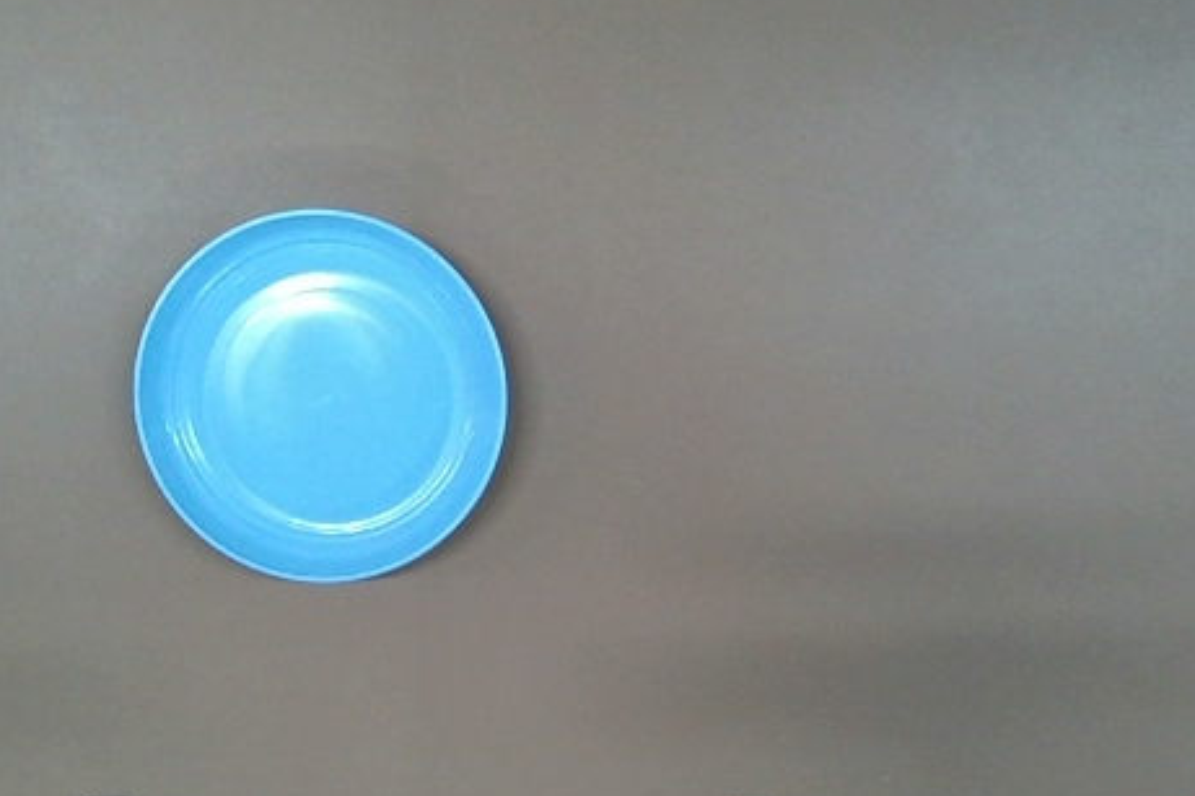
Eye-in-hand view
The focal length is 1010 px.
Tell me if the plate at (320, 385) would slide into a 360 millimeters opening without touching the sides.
Yes
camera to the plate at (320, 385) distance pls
I'd say 54.7 centimeters.
